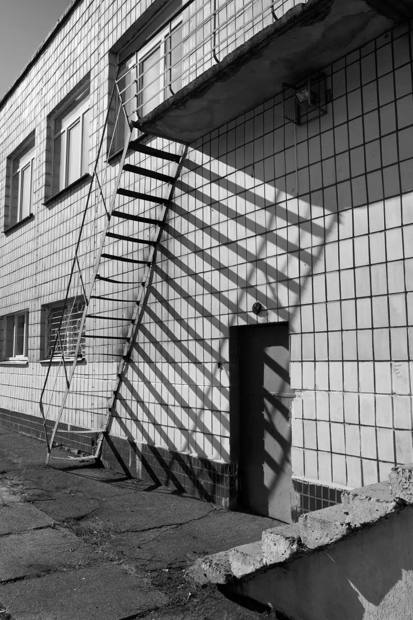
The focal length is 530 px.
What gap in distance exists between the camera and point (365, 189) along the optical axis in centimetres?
452

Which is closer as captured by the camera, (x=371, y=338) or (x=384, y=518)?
(x=384, y=518)

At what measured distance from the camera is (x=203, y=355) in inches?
249

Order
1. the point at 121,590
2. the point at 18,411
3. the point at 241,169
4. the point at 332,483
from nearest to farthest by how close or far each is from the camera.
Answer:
the point at 121,590
the point at 332,483
the point at 241,169
the point at 18,411

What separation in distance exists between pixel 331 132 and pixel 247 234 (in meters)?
1.40

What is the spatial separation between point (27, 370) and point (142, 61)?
7.09 m

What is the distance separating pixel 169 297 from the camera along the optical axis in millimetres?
6973

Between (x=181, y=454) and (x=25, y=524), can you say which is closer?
(x=25, y=524)

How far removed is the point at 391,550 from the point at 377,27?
13.2 feet

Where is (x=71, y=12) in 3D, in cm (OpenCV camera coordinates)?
(-279, -615, 1082)

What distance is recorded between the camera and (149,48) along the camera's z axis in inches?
326

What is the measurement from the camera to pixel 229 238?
6.04 meters

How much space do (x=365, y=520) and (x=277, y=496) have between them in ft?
8.98

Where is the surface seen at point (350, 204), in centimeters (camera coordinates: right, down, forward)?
(127, -94, 465)

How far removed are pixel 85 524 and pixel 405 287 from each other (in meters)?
3.89

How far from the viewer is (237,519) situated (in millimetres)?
5473

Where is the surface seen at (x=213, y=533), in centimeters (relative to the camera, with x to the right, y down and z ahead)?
(7, 215, 509)

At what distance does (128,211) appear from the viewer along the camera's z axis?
8070mm

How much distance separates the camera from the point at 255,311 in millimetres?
5601

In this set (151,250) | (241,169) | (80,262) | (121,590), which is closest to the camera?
(121,590)

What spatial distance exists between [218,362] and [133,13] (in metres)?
6.09

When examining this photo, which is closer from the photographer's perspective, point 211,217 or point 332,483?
point 332,483

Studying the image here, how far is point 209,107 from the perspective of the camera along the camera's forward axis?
5865 millimetres
